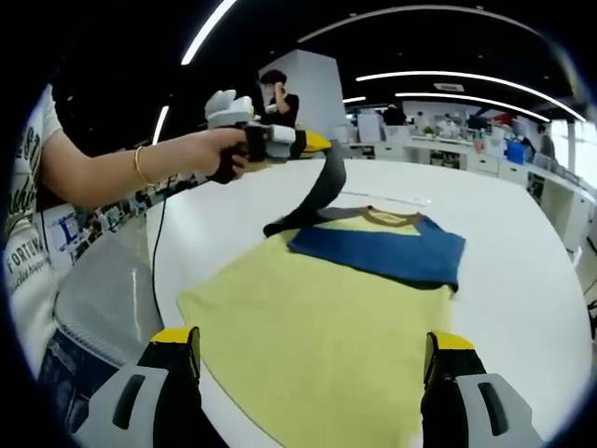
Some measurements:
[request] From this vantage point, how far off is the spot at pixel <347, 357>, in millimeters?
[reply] 170
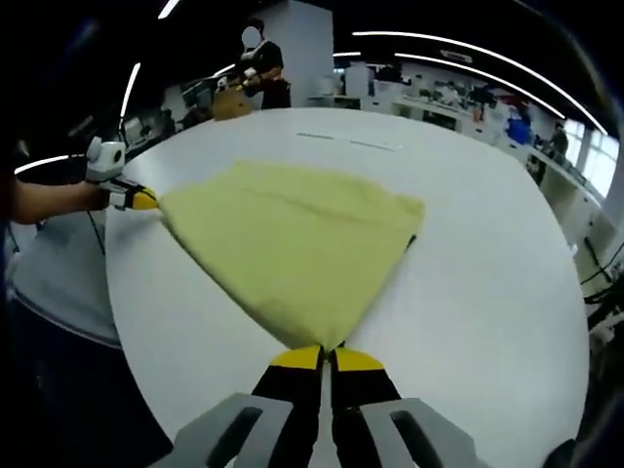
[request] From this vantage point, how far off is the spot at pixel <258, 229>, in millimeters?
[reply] 217
